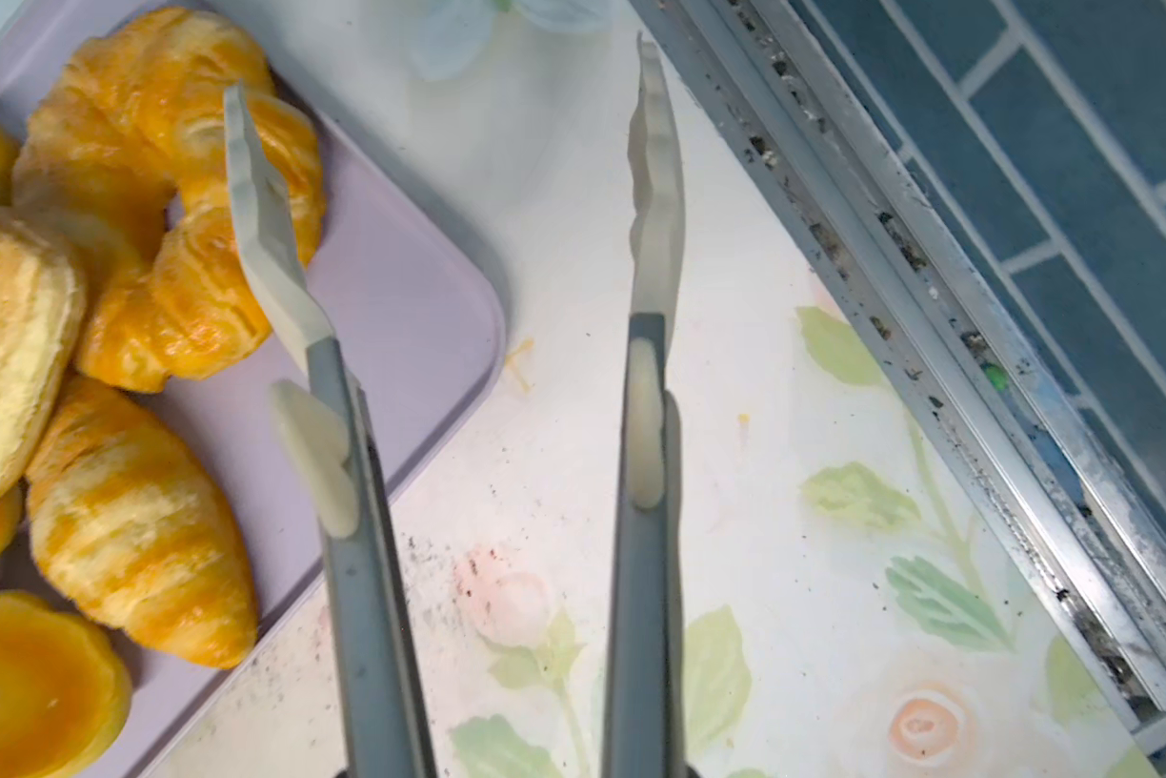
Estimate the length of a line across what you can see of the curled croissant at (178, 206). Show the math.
True span ≈ 13.1 cm
Opposite edges: (113, 34), (237, 360)
Apparent span = √((237 − 113)² + (360 − 34)²) = 349 px
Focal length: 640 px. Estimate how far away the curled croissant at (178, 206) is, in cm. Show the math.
Distance = focal length × true span / apparent span = 640 × 13.1 / 349 = 24.0 cm
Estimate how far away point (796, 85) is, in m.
0.290
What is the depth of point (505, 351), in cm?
26.1
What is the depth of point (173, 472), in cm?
25.4
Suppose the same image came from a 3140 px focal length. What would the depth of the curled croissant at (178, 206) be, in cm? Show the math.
Distance = focal length × true span / apparent span = 3140 × 13.1 / 349 = 117.9 cm
